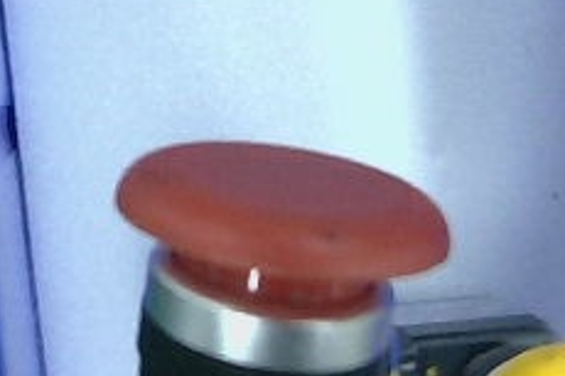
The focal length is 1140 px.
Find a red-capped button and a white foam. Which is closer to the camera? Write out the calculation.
Red-capped button: pixel (293, 232), depth ≈ 13.4 cm
White foam: pixel (458, 18), depth ≈ 28.9 cm
Comparison: 13.4 < 28.9
Closer to the camera: red-capped button
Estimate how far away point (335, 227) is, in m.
0.136
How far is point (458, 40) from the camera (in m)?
0.289
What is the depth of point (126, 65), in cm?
28.1
